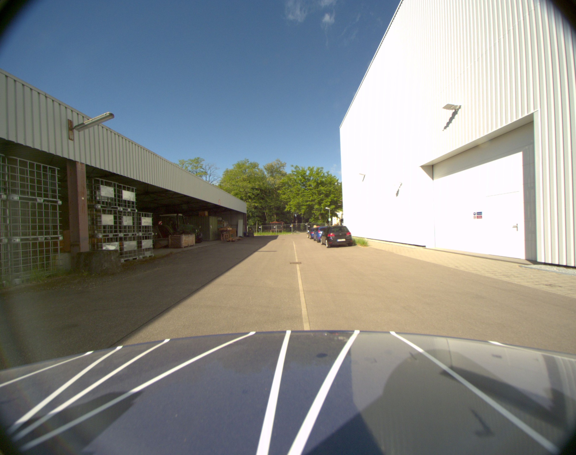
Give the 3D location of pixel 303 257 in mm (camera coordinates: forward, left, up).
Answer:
(11263, -766, -1564)

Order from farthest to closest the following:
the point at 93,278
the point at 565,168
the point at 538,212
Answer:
1. the point at 93,278
2. the point at 538,212
3. the point at 565,168

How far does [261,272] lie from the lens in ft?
24.9

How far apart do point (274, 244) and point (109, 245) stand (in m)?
12.3

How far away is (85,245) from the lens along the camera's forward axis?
7.22 meters

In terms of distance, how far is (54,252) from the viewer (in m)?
7.62

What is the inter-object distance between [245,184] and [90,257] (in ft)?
113

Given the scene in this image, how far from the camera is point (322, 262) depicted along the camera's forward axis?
30.9 feet

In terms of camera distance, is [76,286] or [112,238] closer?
[76,286]

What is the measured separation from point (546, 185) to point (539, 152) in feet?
3.04

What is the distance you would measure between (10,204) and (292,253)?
1117cm

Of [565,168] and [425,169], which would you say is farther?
[425,169]

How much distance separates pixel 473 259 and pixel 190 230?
64.8ft

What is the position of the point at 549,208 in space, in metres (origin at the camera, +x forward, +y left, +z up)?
(5.39, -6.94, 0.55)

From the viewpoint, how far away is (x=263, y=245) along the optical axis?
1796 centimetres

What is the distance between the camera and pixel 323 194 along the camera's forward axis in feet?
141

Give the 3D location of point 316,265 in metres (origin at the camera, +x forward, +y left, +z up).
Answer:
(8.81, -1.20, -1.56)

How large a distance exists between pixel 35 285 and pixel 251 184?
40.8 m

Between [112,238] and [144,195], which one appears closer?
[112,238]

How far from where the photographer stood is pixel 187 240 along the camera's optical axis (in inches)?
616

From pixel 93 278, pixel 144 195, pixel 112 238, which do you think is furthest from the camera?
pixel 144 195

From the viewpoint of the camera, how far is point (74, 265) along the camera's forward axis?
673cm

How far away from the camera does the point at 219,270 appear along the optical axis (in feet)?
25.8
